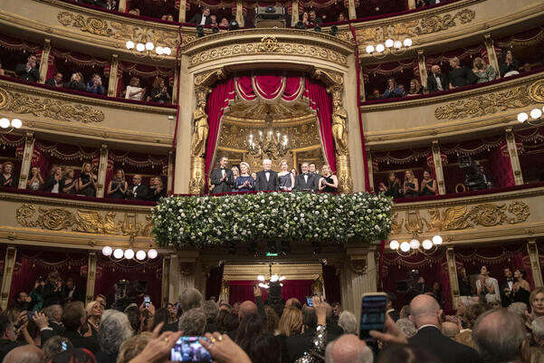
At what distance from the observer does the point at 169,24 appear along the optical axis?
57.8ft

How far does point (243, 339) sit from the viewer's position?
364 centimetres

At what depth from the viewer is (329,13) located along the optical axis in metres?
20.0

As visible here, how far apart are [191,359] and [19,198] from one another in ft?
43.2

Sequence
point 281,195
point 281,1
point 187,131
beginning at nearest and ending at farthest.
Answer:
point 281,195 < point 187,131 < point 281,1

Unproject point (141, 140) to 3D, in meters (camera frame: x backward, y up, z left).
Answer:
(-16.04, 1.46, 4.68)

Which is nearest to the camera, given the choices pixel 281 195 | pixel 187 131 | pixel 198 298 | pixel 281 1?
pixel 198 298

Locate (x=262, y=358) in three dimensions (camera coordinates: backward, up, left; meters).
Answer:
(-3.22, -1.27, 0.06)

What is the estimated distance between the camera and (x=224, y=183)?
47.3 feet

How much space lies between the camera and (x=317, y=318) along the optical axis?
15.9 feet

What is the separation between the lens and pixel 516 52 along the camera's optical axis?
16982 mm

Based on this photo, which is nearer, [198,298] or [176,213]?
[198,298]

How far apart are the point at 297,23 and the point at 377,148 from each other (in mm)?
5387

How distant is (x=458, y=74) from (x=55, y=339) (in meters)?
16.1

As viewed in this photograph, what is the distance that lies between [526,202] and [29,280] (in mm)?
15326

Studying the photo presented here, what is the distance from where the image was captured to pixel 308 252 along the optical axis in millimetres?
13099

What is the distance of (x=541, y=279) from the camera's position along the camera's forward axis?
43.0 feet

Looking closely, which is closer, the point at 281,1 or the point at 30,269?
the point at 30,269

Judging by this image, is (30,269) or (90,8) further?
(90,8)

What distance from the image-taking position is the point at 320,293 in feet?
48.6

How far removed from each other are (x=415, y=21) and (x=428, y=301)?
51.9 ft

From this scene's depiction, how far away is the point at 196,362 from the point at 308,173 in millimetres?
10933

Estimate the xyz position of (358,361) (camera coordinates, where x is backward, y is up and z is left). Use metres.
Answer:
(-2.67, -1.08, -0.52)
